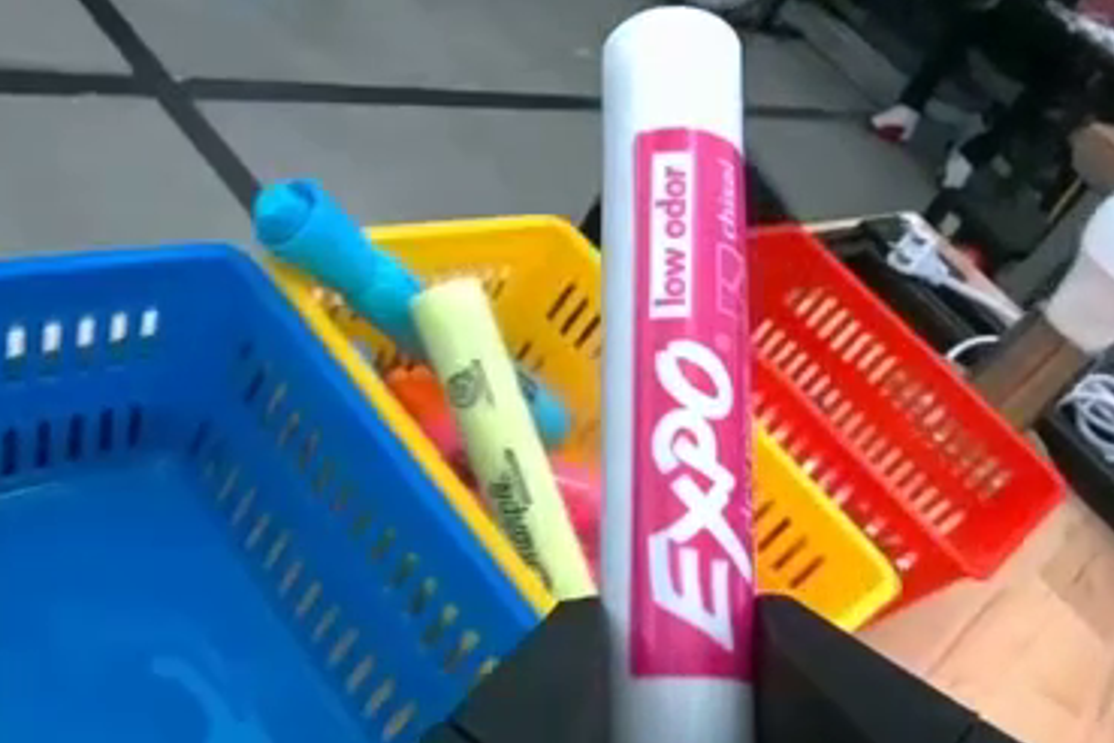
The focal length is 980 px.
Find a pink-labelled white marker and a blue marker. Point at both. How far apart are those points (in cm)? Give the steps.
Pink-labelled white marker: pixel (680, 572), depth ~ 9.9 cm
Blue marker: pixel (309, 237), depth ~ 21.6 cm
Difference in the image plane ~ 9.5 cm
Depth difference = 21.6 - 9.9 = 11.7 cm
Total distance = sqrt(difference in the image plane**2 + depth difference**2) = sqrt(9.5**2 + 11.7**2) = 15.1 cm
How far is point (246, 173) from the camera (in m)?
1.79
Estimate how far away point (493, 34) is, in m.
2.82
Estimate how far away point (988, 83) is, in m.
3.90
